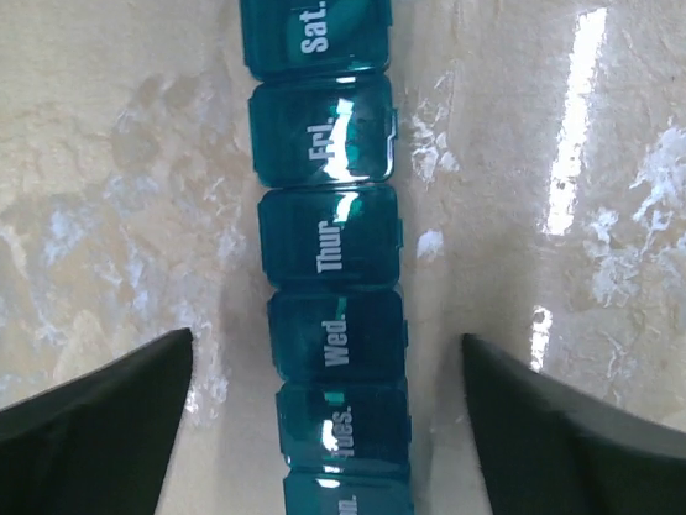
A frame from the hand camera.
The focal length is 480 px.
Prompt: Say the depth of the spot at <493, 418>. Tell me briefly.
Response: The camera sees the spot at <493, 418> at a depth of 0.114 meters.

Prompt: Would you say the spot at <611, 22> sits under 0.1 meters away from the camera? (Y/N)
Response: N

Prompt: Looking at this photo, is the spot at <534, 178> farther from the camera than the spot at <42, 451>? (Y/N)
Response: Y

